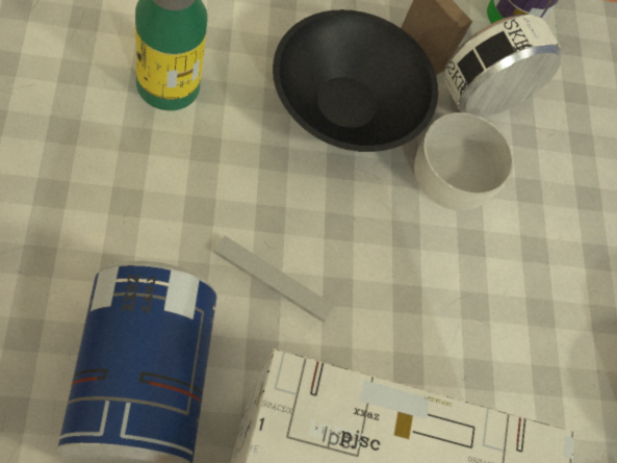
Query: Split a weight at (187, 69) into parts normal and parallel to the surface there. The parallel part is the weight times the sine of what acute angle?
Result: 90°.
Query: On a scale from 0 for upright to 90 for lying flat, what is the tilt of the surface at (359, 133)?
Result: 54°.
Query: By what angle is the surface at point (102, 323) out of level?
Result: 42°.
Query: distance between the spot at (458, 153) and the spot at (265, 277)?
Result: 7 in.
